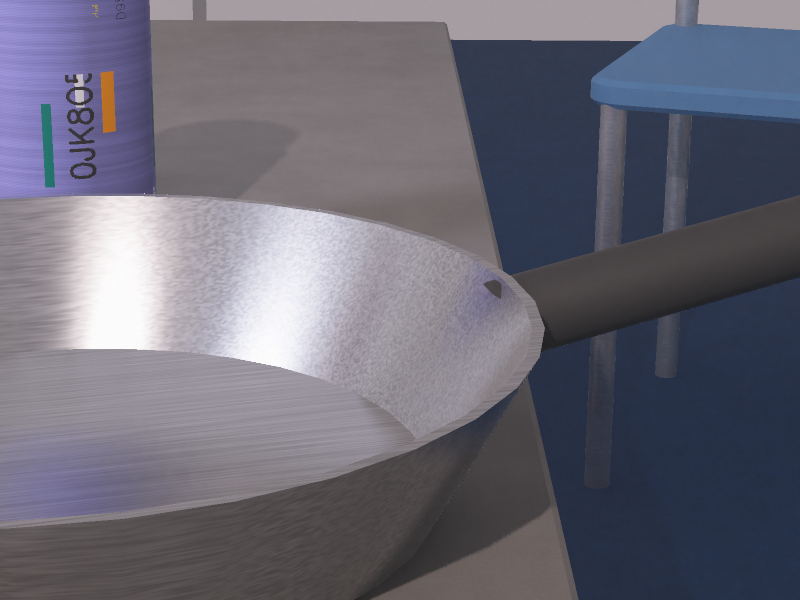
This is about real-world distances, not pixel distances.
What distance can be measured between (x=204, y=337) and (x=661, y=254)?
0.468 feet

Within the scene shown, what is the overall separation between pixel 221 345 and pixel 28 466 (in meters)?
0.094

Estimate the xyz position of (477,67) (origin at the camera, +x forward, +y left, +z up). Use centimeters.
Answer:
(443.8, -19.6, 58.7)

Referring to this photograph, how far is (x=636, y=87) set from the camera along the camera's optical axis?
1.809 metres

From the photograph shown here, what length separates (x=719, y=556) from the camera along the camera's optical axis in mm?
1801

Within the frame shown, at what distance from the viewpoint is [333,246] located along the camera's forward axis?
0.514 meters

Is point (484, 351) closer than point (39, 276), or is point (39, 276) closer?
point (484, 351)

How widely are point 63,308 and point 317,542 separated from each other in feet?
0.664

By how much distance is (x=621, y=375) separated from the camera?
2309mm

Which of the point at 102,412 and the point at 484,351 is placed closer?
the point at 484,351

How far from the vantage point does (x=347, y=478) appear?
13.33 inches

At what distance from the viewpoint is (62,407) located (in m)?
0.480

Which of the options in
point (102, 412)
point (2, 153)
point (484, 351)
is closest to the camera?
point (484, 351)

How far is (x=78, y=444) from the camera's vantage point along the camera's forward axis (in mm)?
456

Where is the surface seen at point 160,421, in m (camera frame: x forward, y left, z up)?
(0.471, 0.064, -0.033)

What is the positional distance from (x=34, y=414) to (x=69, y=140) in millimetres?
134

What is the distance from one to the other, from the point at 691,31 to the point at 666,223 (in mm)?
256

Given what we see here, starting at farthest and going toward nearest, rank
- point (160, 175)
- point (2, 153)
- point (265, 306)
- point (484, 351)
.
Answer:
point (160, 175)
point (2, 153)
point (265, 306)
point (484, 351)

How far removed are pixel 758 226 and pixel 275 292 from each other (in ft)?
0.468

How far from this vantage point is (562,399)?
2.224m

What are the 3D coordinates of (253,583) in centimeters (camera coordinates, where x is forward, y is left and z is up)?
(34.8, 2.9, -5.6)

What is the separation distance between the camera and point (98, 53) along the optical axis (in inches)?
22.62
